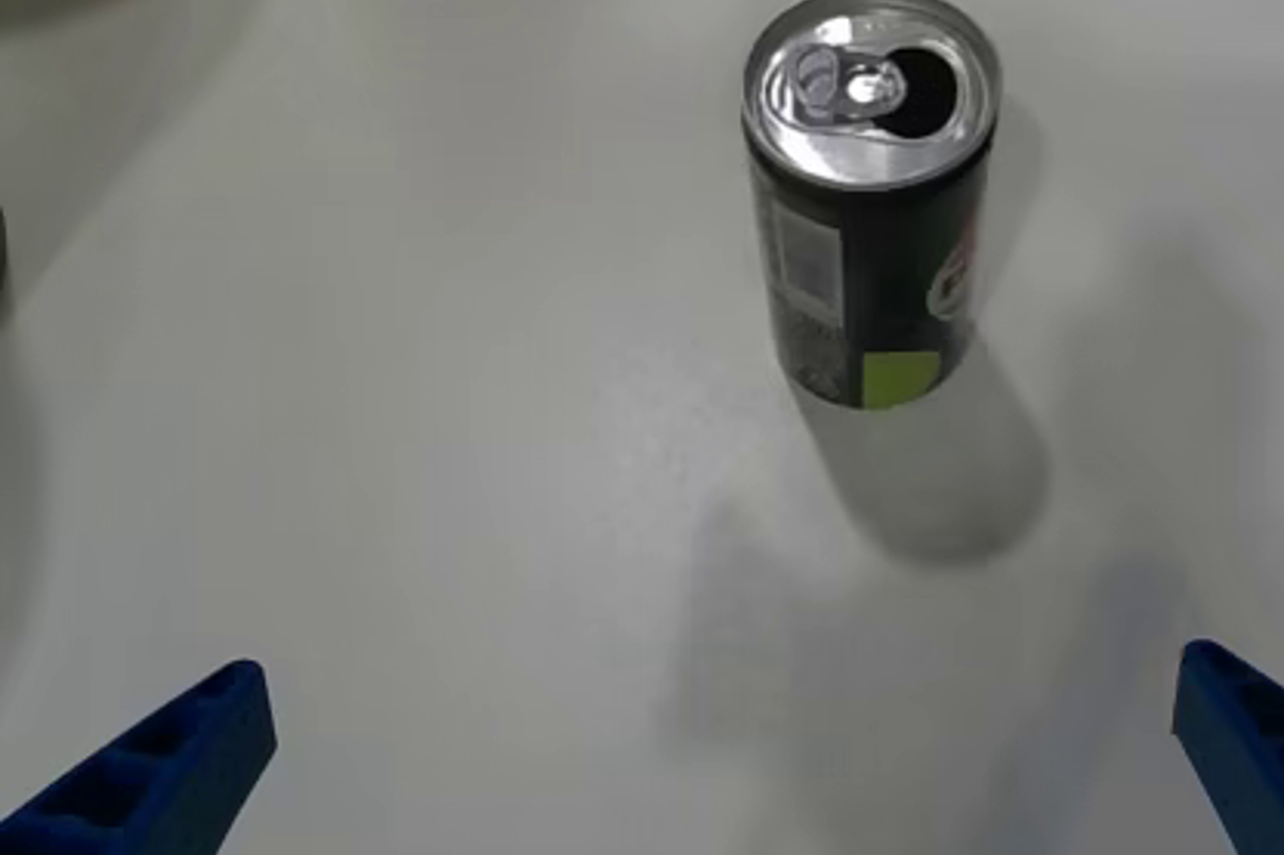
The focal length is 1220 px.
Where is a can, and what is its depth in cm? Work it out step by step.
Position in the image: (865, 143)
Endpoints: (754, 196), (979, 196)
Span in pixels = 979 − 754 = 225 px
True span ≈ 4.6 cm
Distance = focal length × true span / span in pixels = 1220 × 4.6 / 225 = 24.9 cm
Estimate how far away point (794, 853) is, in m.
0.274
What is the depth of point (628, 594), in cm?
30.6
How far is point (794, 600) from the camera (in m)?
0.301
